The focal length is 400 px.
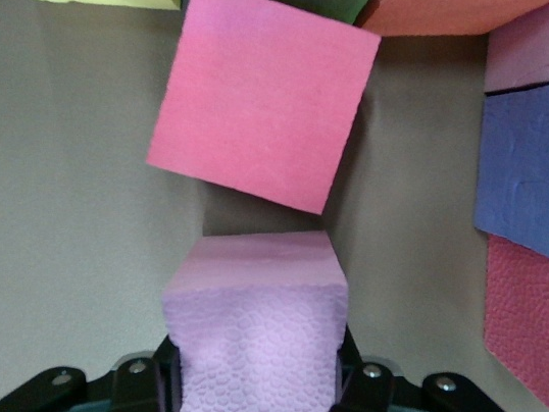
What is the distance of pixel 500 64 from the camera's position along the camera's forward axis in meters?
0.165

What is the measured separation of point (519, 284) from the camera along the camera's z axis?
0.165 metres

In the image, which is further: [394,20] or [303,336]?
[394,20]

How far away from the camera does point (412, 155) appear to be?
183 millimetres

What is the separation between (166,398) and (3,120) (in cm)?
14.4

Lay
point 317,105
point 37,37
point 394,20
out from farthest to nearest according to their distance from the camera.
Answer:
point 37,37 > point 394,20 > point 317,105

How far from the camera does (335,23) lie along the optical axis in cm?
11.7

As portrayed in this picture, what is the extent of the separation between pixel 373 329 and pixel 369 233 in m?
0.050

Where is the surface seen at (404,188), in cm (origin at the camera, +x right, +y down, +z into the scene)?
(6.2, -0.9, 18.6)

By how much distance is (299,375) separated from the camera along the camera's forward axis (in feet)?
0.419

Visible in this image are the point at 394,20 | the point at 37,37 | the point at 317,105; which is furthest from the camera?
the point at 37,37

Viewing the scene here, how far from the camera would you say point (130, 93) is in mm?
179

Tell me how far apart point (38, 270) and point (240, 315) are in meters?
0.123

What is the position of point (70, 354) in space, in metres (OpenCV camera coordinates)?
(-0.101, 0.074, 0.200)

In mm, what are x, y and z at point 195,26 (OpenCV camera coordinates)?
(-24, -54, 118)

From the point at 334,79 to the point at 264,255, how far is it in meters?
0.070

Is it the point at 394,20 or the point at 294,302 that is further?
the point at 394,20

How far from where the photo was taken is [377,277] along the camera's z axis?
0.633 feet

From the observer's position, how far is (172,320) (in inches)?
5.00

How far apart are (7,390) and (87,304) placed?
0.062m

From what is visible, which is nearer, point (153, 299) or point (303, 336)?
point (303, 336)

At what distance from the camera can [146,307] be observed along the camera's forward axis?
7.72 inches

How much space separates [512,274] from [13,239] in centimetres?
23.0
